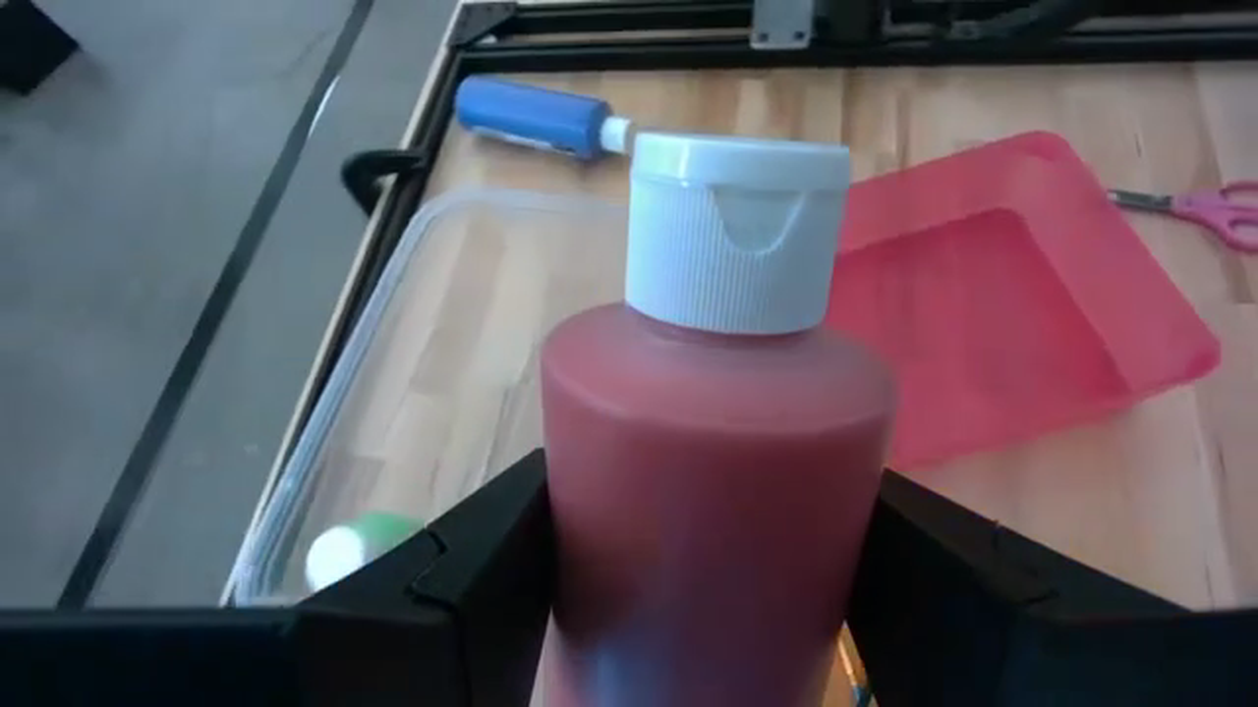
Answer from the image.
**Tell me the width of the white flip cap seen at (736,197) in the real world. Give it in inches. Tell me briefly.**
Somewhere near 1.0 inches.

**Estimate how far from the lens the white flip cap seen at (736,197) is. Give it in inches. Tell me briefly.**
About 2.9 inches.

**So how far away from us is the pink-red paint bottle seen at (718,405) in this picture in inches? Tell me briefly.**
Somewhere near 2.8 inches.

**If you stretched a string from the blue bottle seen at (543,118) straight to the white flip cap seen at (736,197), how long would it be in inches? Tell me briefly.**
19.8 inches

